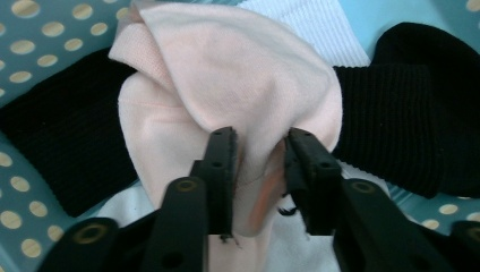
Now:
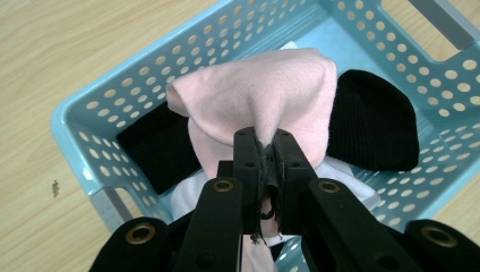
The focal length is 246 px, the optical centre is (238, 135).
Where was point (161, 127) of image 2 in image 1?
[78, 102]
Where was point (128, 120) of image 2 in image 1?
[7, 87]
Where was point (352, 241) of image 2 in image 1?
on the gripper
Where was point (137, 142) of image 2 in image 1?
[33, 126]
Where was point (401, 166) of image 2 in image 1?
[468, 193]
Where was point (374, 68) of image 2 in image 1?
[436, 24]
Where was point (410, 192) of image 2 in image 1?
out of view
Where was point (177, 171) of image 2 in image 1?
[106, 179]
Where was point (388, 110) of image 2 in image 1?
[458, 97]
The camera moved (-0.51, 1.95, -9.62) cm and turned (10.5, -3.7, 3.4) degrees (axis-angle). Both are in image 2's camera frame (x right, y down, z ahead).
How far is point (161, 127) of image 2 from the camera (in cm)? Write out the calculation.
Same point in image 1: (78, 102)
Lens distortion: small
With the camera's turn undone = (78, 102) rotated by (-10.5, 3.7, -3.4) degrees = (100, 156)
Disparity in x = 100 - 161 = -61 px
Pixels from centre = 100 - 238 = -138 px
Depth = (focal length * move right - pixels from centre * move ahead) / disparity = (246 * (-0.51) - (-138) * (-9.62)) / (-61) = (-125.46 - 1327.56) / (-61) = -1453.02 / (-61) = 23.8 cm
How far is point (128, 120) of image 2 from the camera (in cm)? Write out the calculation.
Same point in image 1: (7, 87)
Lens distortion: small
With the camera's turn undone = (7, 87) rotated by (-10.5, 3.7, -3.4) degrees = (37, 146)
Disparity in x = 37 - 128 = -91 px
Pixels from centre = 37 - 238 = -201 px
Depth = (focal length * move right - pixels from centre * move ahead) / disparity = (246 * (-0.51) - (-201) * (-9.62)) / (-91) = (-125.46 - 1933.62) / (-91) = -2059.08 / (-91) = 22.6 cm
